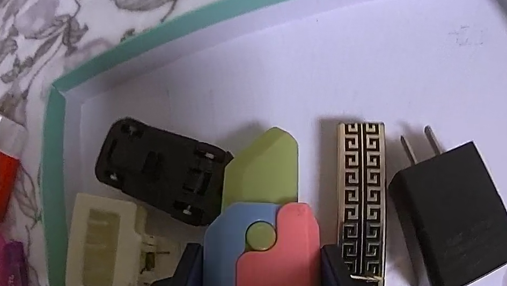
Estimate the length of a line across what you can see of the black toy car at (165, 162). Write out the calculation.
Physical size ≈ 3.4 cm
Opposite edges: (151, 206), (175, 133)
Apparent size = √((175 - 151)² + (206 - 133)²) = 77 px
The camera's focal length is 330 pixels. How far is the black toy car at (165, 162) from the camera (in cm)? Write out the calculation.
Depth = focal length · physical size / apparent size = 330 · 3.4 / 77 = 14.6 cm
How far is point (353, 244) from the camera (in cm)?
12.1
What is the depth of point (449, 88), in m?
0.141
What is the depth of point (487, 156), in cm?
12.9
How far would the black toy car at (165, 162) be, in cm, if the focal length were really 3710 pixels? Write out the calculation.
Depth = focal length · physical size / apparent size = 3710 · 3.4 / 77 = 163.8 cm
